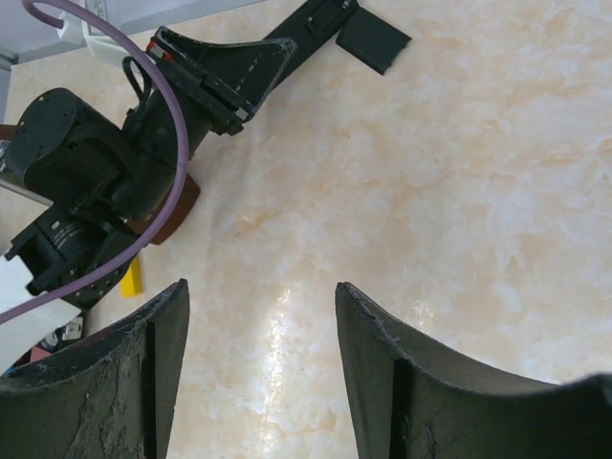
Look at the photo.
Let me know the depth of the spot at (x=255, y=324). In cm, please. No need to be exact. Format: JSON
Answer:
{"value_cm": 42}
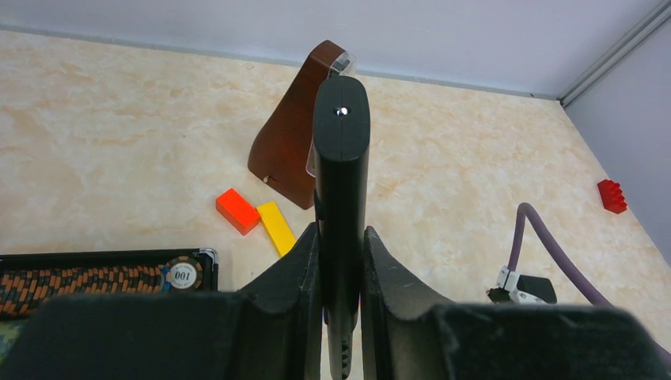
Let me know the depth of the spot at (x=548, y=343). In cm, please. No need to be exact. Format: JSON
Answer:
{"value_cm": 3}
